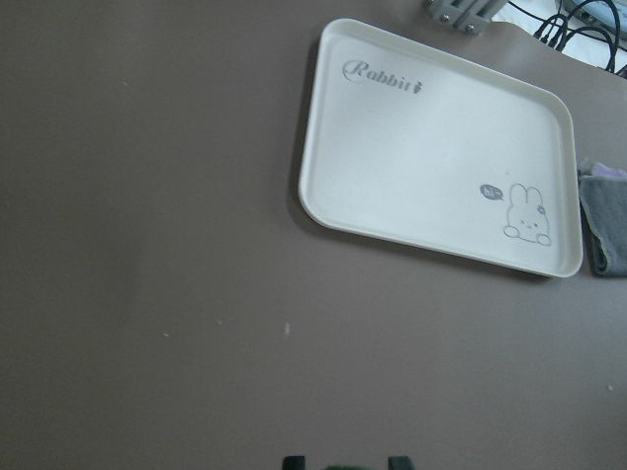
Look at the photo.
how much deeper in the frame is point [270, 261] than point [88, 327]
I need it in m.

Around 0.056 metres.

how much deeper in the frame is point [605, 137] than point [523, 457]
I need it in m.

Around 0.160 metres.

In this image, is point [335, 370] over 0.6 metres away from the camera?

No.

I need to know: is point [252, 395] over 0.2 metres from the camera?

Yes.

distance camera point [284, 430]
I need it in m.

Around 0.333 metres.

What's the 3D distance point [284, 430] to point [88, 327] in m?

Around 0.154 metres.

Estimate the real-world distance between point [252, 395] and point [605, 137]. I need it in m.

Around 0.509 metres.

